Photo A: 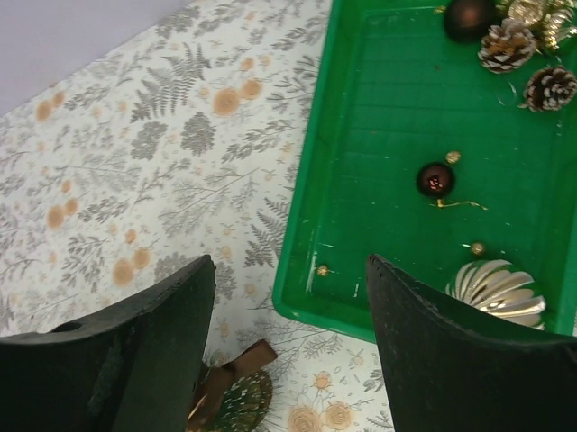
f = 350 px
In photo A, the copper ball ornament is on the right.
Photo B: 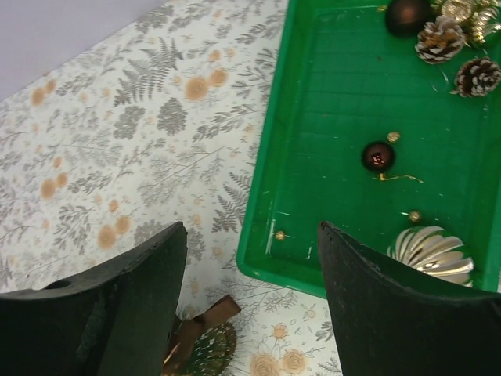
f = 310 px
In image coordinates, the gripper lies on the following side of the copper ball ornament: left.
